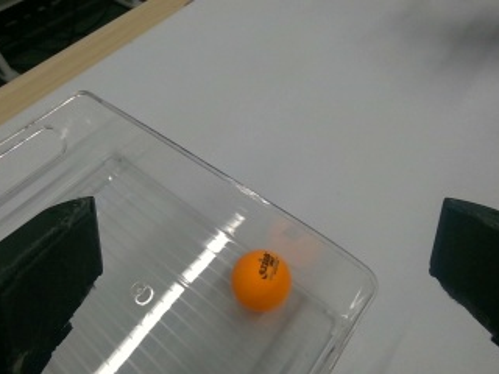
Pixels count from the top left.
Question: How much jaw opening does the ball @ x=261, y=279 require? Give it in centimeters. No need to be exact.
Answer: 4cm.

